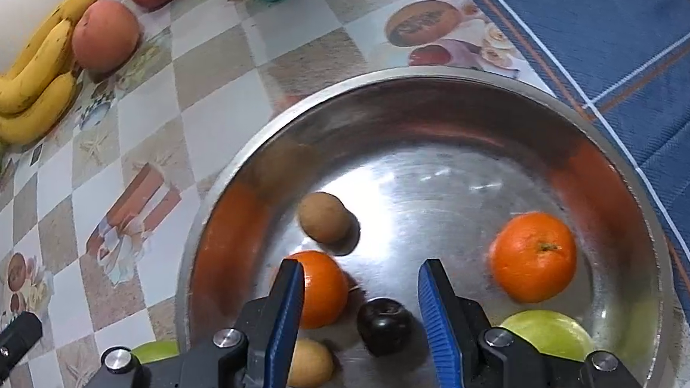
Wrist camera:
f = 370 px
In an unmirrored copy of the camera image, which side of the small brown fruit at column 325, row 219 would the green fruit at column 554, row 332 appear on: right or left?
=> Right
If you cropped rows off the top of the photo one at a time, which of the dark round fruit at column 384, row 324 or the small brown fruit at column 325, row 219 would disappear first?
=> The small brown fruit
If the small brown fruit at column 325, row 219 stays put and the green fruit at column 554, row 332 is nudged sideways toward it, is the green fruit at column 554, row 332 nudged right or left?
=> Left
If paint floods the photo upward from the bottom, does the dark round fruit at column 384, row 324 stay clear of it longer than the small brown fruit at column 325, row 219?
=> No
